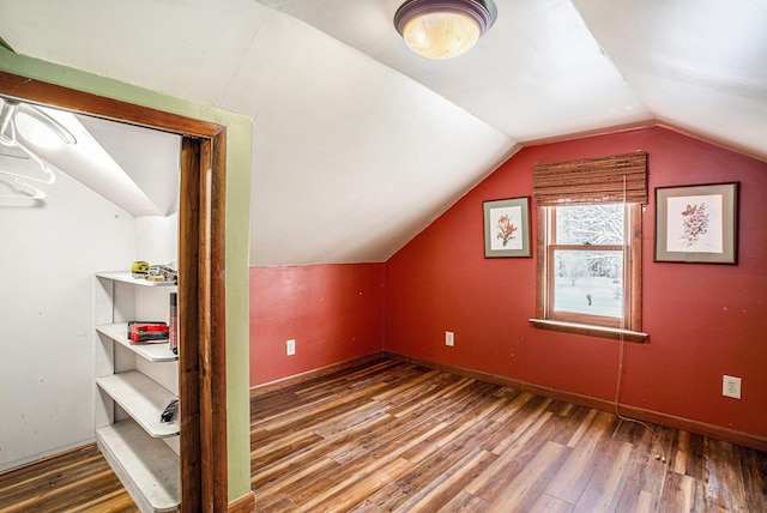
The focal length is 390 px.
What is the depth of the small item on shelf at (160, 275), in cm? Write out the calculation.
Edges: (148, 272), (177, 275)
Actual size: about 15.8 cm
Size in pixels = sqrt((177 - 148)^2 + (275 - 272)^2) = 29 px
Depth = focal length * actual size / size in pixels = 390 * 15.8 / 29 = 212.5 cm
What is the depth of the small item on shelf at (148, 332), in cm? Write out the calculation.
Edges: (127, 332), (169, 332)
Actual size: about 22.8 cm
Size in pixels = 169 - 127 = 42 px
Depth = focal length * actual size / size in pixels = 390 * 22.8 / 42 = 211.7 cm
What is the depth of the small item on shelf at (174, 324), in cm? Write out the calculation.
Edges: (173, 291), (173, 354)
Actual size: about 31.0 cm
Size in pixels = 354 - 291 = 63 px
Depth = focal length * actual size / size in pixels = 390 * 31.0 / 63 = 191.9 cm
